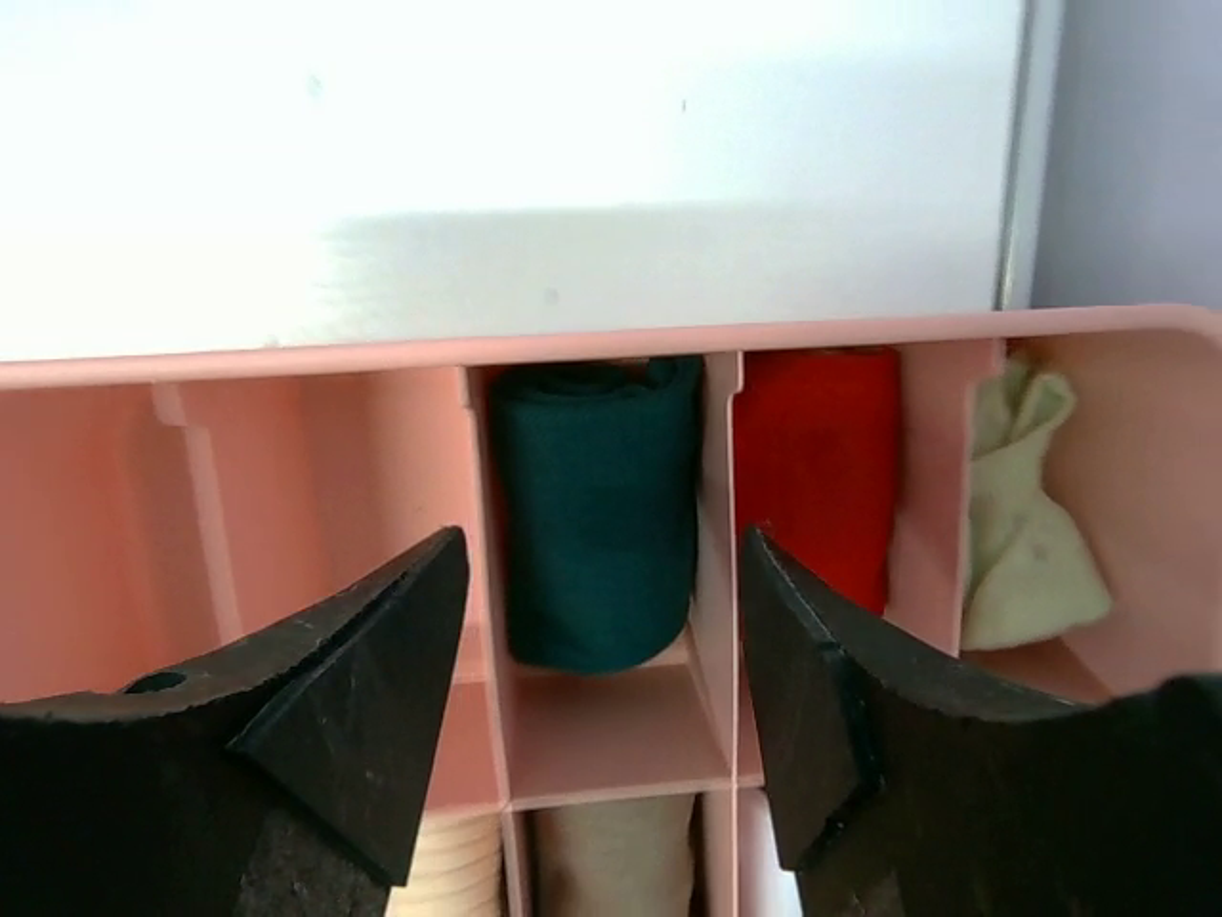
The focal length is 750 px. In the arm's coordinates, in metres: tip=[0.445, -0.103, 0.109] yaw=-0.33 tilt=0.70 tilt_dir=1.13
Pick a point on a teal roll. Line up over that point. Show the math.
Teal roll: pixel (596, 440)
Where the gripper would land: (591, 499)
Gap right in the image ~ 0.001 m
Gap up in the image ~ 0.015 m
Image right, in the arm's axes = (cos(yaw), sin(yaw)) = (cos(-0.33), sin(-0.33)) = (0.946, -0.324)
Image up, in the arm's axes = (-sin(yaw), cos(yaw)) = (0.324, 0.946)
Move = gap right * image right + gap up * image up = 0.001 * (0.946, -0.324) + 0.015 * (0.324, 0.946) = (0.006, 0.014) m
Target = tip + move = (0.445, -0.103) + (0.006, 0.014) = (0.451, -0.089) m
Distance to move = sqrt(0.006**2 + 0.014**2) = 0.015 m
Lined up to begin with (within 0.02 m)? 0.015 < 0.02, so yes
